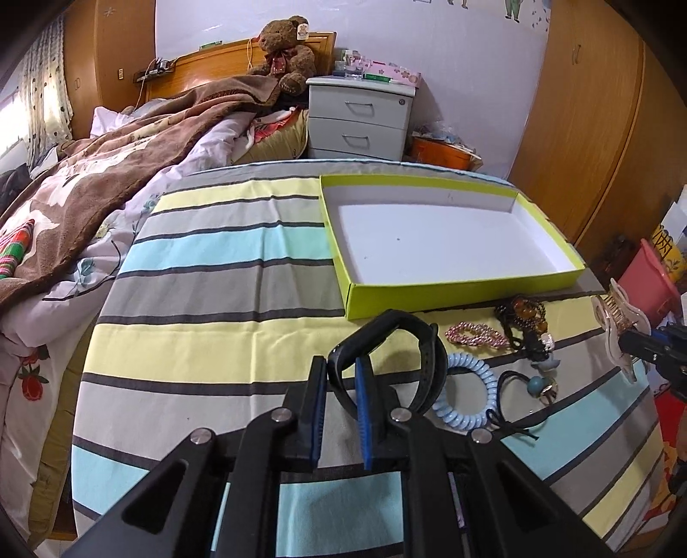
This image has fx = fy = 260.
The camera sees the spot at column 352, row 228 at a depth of 239 millimeters.
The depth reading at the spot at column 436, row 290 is 165 millimeters.
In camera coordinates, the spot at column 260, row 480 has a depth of 51 millimeters.
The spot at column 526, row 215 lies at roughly 282 millimeters from the camera.
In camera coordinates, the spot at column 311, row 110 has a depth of 834 millimeters.
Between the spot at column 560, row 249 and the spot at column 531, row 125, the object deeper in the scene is the spot at column 531, row 125.
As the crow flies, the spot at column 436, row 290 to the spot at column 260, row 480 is 149 millimeters.
